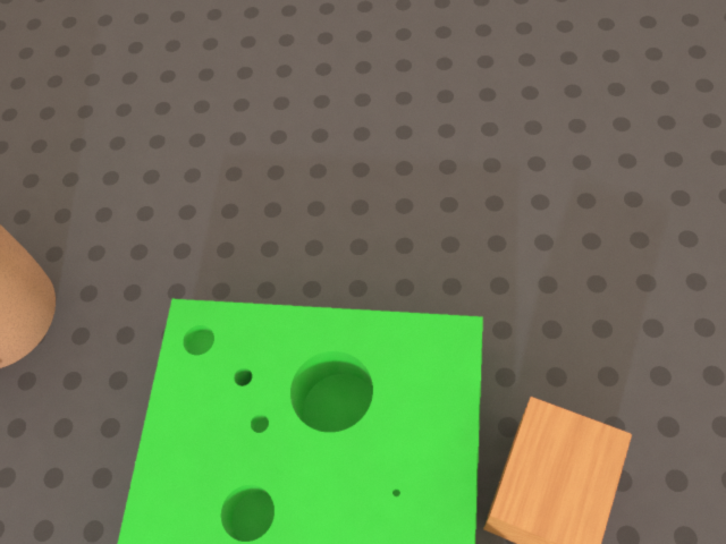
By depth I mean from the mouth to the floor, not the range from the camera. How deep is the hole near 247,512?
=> 0.9 in
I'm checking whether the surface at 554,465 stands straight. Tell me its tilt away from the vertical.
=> 90°
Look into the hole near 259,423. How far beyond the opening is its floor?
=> 0.3 in
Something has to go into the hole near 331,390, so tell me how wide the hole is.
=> 1.8 in
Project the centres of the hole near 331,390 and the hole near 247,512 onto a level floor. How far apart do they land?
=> 3.0 in
